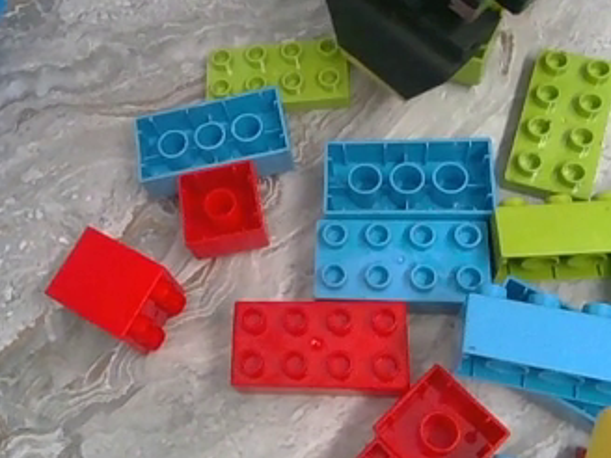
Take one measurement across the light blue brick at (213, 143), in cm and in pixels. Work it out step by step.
Actual size ≈ 6.4 cm
Endpoints: (137, 159), (285, 128)
Size in pixels = √((285 − 137)² + (159 − 128)²) = 151 px
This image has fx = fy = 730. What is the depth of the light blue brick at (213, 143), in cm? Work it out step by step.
Depth = focal length × actual size ÷ size in pixels = 730 × 6.4 ÷ 151 = 30.9 cm
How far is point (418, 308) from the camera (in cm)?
27.2
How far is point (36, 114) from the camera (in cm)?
36.0
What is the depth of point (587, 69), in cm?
29.3
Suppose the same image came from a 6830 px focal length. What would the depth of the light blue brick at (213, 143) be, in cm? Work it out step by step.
Depth = focal length × actual size ÷ size in pixels = 6830 × 6.4 ÷ 151 = 289.5 cm
